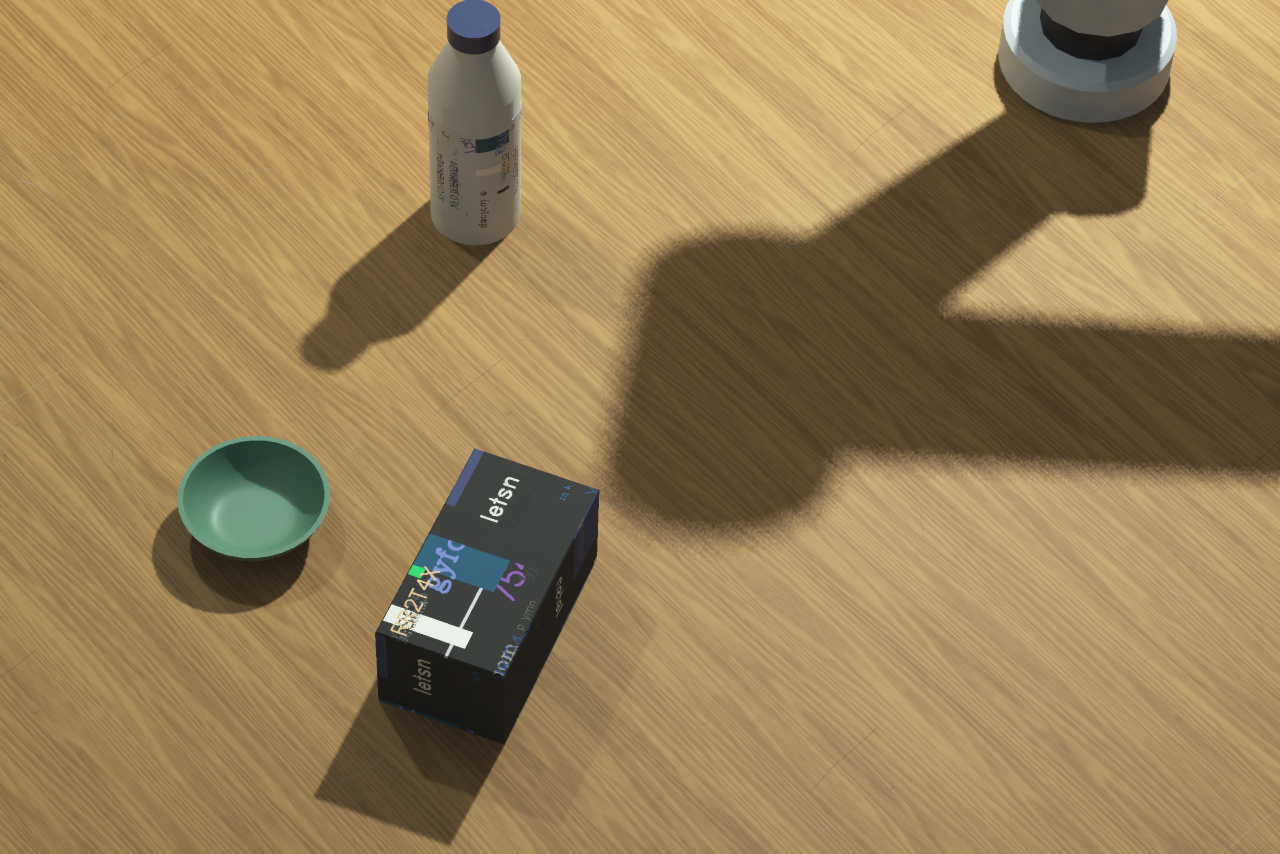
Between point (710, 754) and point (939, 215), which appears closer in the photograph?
point (710, 754)

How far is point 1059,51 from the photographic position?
7.075 feet

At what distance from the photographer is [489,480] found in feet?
6.26

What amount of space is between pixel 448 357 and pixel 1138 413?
1.293ft

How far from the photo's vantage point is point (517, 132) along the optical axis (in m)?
2.04

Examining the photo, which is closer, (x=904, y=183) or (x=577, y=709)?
(x=577, y=709)

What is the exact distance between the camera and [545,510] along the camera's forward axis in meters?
1.90

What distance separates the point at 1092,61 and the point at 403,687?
23.61 inches

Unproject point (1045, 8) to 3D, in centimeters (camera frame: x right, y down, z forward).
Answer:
(23.9, -24.6, 210.7)

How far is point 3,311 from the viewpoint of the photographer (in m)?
2.05

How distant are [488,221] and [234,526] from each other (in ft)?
0.82

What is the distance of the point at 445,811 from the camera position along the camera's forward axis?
73.12 inches

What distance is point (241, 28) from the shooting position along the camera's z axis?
7.206 feet

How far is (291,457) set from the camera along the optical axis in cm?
197.2

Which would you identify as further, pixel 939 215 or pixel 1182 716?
pixel 939 215

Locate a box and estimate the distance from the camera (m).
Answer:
[487, 596], 1.863 m

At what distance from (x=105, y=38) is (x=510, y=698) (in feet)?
1.85

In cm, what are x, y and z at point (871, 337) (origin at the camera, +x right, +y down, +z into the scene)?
(13.3, -5.2, 206.1)
